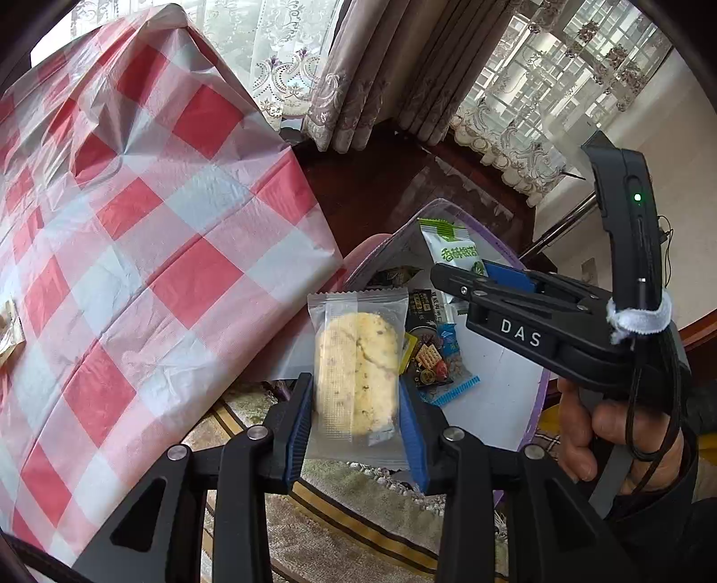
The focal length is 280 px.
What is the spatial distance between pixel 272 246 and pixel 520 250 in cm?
156.6

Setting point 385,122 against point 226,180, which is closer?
point 226,180

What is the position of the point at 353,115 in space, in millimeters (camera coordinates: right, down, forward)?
(-1, -744, 875)

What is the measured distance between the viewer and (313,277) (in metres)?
0.201

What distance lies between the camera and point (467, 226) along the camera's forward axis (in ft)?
1.116

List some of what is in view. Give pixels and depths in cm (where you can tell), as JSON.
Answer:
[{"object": "clear-wrapped yellow cake", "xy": [357, 372]}, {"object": "red-and-white checked cloth", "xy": [134, 233], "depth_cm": 16.6}, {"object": "patterned cushion", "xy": [340, 529], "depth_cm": 10.2}]

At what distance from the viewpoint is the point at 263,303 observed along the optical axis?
0.592ft

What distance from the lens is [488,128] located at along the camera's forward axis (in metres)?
1.174

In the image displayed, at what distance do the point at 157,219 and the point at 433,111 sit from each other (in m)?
1.491

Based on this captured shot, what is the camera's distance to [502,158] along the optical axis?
1.258 m

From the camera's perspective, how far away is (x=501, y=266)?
19.6 centimetres

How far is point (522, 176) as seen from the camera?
4.140ft

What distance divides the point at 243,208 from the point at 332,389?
16.7cm

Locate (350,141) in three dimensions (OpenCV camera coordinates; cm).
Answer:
(-1.6, -69.8, 99.7)

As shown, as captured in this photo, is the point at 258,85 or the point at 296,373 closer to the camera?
the point at 296,373

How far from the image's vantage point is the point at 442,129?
1226 mm

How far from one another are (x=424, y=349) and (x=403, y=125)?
1470 mm

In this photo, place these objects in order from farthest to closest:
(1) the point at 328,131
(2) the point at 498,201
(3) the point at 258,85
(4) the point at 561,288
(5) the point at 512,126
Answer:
(2) the point at 498,201, (5) the point at 512,126, (1) the point at 328,131, (3) the point at 258,85, (4) the point at 561,288
